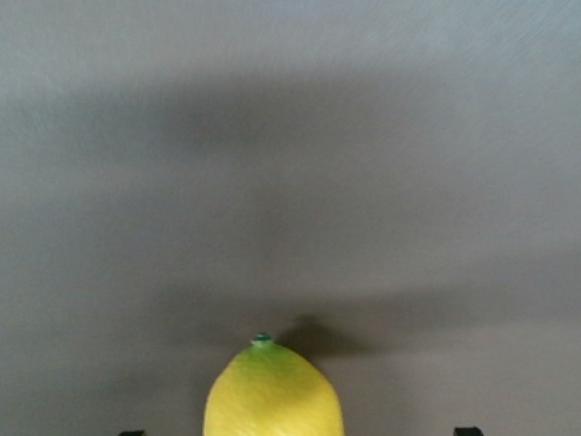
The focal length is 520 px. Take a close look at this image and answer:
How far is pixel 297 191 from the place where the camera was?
0.218 m

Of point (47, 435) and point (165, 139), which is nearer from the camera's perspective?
point (165, 139)

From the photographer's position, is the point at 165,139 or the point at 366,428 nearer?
the point at 165,139

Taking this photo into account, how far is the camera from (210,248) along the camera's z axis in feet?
0.761

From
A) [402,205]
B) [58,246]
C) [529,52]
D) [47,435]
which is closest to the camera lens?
[529,52]

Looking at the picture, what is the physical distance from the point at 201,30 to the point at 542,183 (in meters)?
0.147

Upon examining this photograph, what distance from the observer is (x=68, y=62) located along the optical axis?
0.714ft

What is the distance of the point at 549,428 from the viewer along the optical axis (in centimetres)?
23.2

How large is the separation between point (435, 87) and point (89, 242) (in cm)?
16.4

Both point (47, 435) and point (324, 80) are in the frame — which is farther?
point (47, 435)

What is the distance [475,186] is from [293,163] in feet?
0.245

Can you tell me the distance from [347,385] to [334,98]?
0.133 m

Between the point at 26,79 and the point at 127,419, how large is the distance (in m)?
0.167

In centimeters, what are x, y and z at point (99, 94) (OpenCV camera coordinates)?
(-7.6, -5.0, 21.9)

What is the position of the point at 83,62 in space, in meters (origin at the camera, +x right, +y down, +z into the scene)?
(-0.081, -0.062, 0.217)

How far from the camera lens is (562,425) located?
23.1 cm

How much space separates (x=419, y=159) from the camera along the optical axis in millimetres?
206

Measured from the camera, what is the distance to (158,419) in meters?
0.264

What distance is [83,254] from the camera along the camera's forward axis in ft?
0.796

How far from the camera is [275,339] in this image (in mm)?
241

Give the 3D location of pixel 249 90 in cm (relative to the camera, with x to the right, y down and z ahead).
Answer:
(-1.6, -5.0, 20.9)

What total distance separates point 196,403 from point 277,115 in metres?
0.148

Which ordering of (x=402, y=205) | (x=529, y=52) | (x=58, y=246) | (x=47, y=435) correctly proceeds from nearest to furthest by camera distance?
(x=529, y=52), (x=402, y=205), (x=58, y=246), (x=47, y=435)
